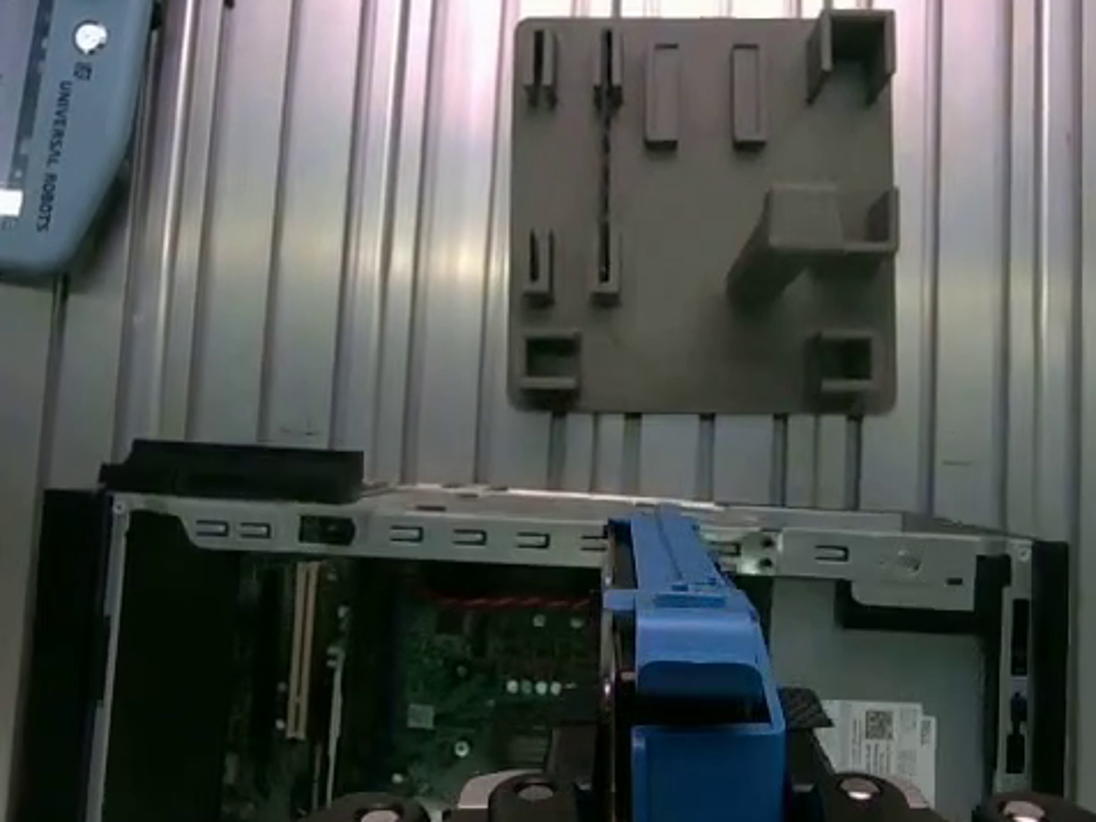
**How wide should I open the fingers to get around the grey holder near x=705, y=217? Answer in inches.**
It's about 8 inches across.

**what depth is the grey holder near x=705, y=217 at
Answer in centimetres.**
I'd say 49 centimetres.

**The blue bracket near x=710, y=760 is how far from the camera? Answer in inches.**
Estimated at 5 inches.

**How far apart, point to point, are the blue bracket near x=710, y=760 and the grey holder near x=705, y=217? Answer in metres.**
My estimate is 0.39 metres.

